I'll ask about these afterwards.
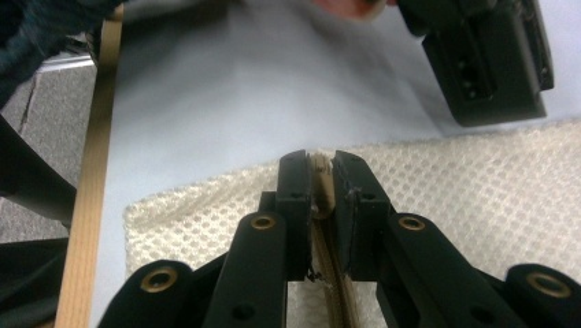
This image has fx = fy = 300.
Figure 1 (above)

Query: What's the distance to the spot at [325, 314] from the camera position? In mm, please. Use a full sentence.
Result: From the lens, the spot at [325, 314] is about 83 mm away.
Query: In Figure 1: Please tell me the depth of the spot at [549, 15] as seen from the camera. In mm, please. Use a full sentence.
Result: The photo places the spot at [549, 15] at a depth of 151 mm.
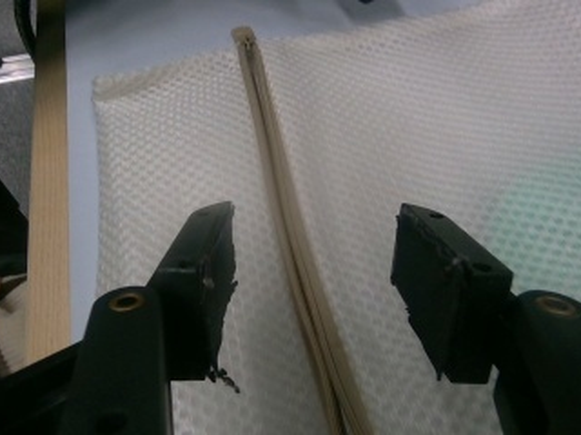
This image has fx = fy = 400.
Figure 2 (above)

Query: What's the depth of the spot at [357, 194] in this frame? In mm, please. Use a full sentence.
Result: The z-distance from the camera to the spot at [357, 194] is 160 mm.
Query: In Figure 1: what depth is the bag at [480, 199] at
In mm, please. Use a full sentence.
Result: Relative to the camera, the bag at [480, 199] sits at a depth of 111 mm.
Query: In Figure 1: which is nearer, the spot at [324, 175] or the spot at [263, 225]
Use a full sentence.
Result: Between the spot at [324, 175] and the spot at [263, 225], the lens is nearest to the spot at [263, 225].
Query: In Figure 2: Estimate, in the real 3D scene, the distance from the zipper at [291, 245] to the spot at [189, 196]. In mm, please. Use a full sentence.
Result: The real-world distance between the zipper at [291, 245] and the spot at [189, 196] is approximately 47 mm.
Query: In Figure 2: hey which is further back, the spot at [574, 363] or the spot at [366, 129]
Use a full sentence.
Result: In terms of distance to the camera, between the spot at [574, 363] and the spot at [366, 129] the larger belongs to the spot at [366, 129].
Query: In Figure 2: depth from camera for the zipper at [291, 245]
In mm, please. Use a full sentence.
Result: Measured from the camera, the zipper at [291, 245] is 149 mm away.
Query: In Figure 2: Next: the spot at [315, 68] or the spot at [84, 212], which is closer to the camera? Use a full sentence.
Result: When the spot at [315, 68] and the spot at [84, 212] are compared by distance to the camera, the closer is the spot at [84, 212].
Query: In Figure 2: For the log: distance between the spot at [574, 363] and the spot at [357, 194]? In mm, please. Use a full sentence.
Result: The vector from the spot at [574, 363] to the spot at [357, 194] has a length of 109 mm.
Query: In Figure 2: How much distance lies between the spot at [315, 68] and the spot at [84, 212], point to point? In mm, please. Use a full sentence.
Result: Going straight from the spot at [315, 68] to the spot at [84, 212] covers 123 mm.
